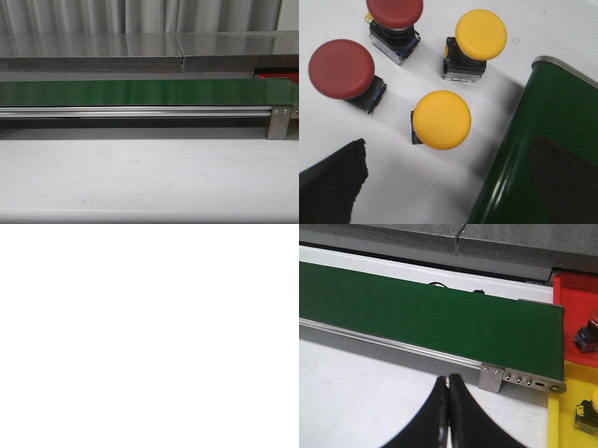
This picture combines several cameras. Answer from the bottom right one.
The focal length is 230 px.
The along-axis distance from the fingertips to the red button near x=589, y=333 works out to 26.4 cm.
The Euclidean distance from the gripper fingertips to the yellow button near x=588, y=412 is 26.6 cm.
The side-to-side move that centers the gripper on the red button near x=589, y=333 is 23.2 cm to the right.
